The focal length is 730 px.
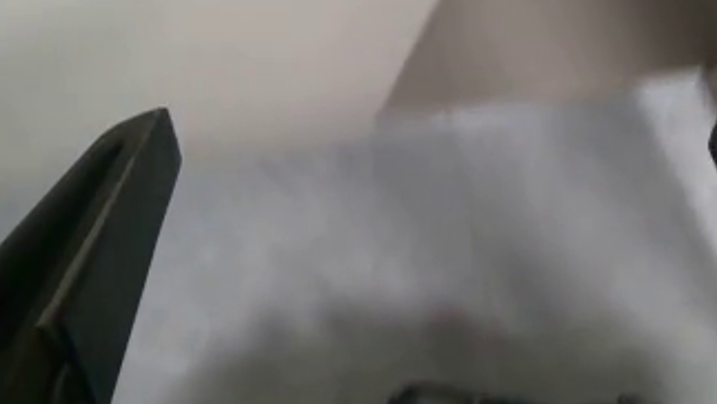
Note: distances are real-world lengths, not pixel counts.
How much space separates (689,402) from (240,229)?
0.539 metres

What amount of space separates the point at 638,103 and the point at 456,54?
308 mm

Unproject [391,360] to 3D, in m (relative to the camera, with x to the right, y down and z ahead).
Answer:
(0.037, 0.165, 0.771)

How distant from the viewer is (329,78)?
51.6 cm

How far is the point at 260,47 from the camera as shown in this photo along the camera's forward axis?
435 mm

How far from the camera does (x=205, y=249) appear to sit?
0.760m

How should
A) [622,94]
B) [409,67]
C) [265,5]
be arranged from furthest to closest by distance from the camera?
1. [622,94]
2. [409,67]
3. [265,5]

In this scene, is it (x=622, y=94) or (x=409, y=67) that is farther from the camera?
(x=622, y=94)

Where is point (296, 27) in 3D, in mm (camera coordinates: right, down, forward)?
(-35, -102, 418)

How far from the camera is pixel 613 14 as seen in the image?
28.65 inches

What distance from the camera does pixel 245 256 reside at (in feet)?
2.512

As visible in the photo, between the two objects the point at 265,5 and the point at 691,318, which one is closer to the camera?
the point at 265,5

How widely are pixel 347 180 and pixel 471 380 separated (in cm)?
25.3

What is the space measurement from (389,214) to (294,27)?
1.329 feet

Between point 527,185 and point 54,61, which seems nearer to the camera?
point 54,61

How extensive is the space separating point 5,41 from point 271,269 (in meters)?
0.445

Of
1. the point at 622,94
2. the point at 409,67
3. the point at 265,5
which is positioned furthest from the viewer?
the point at 622,94

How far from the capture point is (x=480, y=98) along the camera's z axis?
68.8cm

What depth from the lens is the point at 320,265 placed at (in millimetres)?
778

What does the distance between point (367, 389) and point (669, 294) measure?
37.2 cm

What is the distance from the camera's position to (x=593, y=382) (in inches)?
31.53

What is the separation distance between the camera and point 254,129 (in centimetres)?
59.5

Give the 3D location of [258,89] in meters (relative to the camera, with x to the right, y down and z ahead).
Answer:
(-0.068, -0.079, 0.503)
